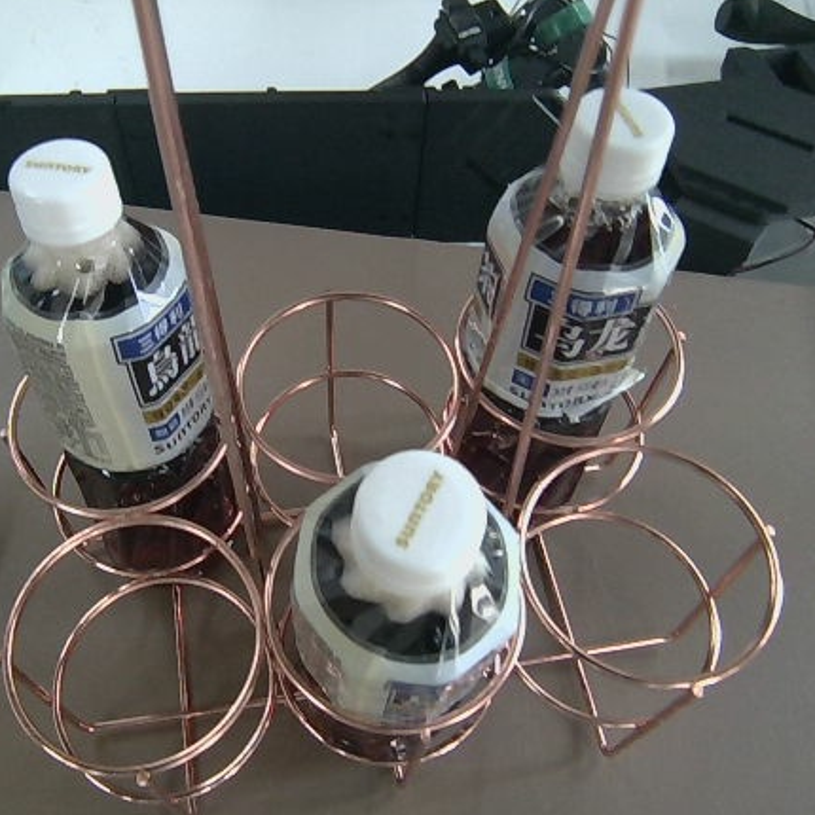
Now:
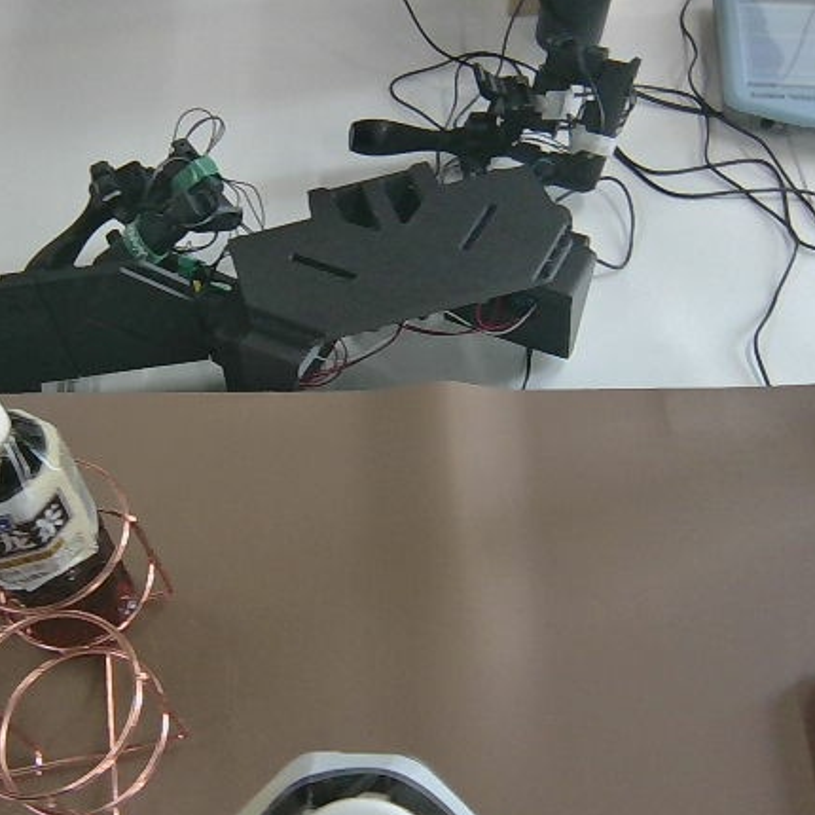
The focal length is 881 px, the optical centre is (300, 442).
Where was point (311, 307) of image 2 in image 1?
[764, 176]
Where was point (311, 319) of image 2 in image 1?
[769, 190]
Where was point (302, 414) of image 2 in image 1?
[746, 302]
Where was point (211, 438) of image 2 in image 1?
hidden
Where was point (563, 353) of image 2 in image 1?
out of view
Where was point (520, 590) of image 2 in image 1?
out of view
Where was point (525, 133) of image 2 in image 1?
out of view
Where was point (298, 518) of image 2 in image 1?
[757, 424]
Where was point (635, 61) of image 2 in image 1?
out of view
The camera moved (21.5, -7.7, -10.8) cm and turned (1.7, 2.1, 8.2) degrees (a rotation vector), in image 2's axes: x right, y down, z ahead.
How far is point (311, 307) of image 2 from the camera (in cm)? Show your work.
In image 1: (764, 176)
Lens distortion: small
Corrected for the turn = (764, 176) rotated by (-1.7, -2.1, -8.2) degrees = (680, 149)
Shift in x = 680 − 311 = 369 px
Pixels from centre = 680 − 300 = 380 px
Depth = (focal length × move right − pixels from centre × move ahead) / shift = (881 × 21.5 − 380 × (-10.8)) / 369 = (18941.5 − (-4104)) / 369 = 23045.5 / 369 = 62.5 cm
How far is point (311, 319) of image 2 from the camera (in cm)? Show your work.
In image 1: (769, 190)
Lens distortion: small
Corrected for the turn = (769, 190) rotated by (-1.7, -2.1, -8.2) degrees = (687, 162)
Shift in x = 687 − 311 = 376 px
Pixels from centre = 687 − 300 = 387 px
Depth = (focal length × move right − pixels from centre × move ahead) / shift = (881 × 21.5 − 387 × (-10.8)) / 376 = (18941.5 − (-4179.6)) / 376 = 23121.1 / 376 = 61.5 cm
